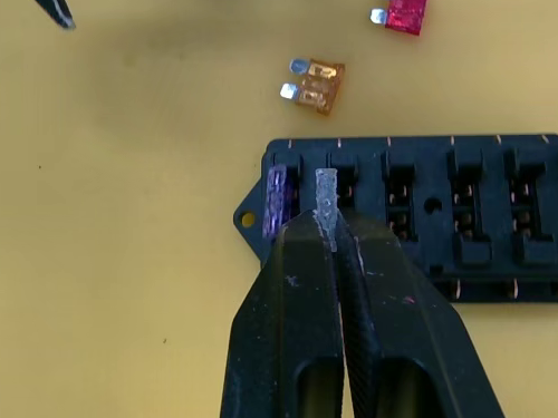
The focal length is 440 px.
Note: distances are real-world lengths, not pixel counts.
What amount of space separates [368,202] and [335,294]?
0.064 meters

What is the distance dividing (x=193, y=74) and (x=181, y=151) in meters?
0.028

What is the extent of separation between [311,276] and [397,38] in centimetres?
11.0

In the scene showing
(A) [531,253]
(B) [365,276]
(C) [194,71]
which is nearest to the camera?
(B) [365,276]

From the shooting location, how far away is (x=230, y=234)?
0.460 ft

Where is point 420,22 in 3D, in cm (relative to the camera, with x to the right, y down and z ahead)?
(4.8, -6.3, 14.3)

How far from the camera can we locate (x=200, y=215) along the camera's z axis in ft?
0.465

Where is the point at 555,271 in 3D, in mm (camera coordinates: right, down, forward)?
(76, 17, 118)

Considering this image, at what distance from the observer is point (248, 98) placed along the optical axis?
14.6 centimetres

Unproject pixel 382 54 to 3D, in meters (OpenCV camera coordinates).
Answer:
(0.035, -0.053, 0.145)

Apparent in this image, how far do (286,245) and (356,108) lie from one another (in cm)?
8.3

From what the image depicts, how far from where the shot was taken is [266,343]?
62 millimetres

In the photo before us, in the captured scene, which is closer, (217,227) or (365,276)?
(365,276)

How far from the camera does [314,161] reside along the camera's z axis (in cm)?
13.0

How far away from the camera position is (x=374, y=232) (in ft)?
0.263

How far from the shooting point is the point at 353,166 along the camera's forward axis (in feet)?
0.412

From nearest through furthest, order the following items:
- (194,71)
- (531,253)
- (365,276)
1. (365,276)
2. (531,253)
3. (194,71)

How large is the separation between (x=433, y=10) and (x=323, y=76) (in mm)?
46

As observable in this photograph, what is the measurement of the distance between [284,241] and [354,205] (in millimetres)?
55

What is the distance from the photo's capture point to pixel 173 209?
0.143 metres

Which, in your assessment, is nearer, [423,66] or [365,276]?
[365,276]

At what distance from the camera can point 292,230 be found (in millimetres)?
82
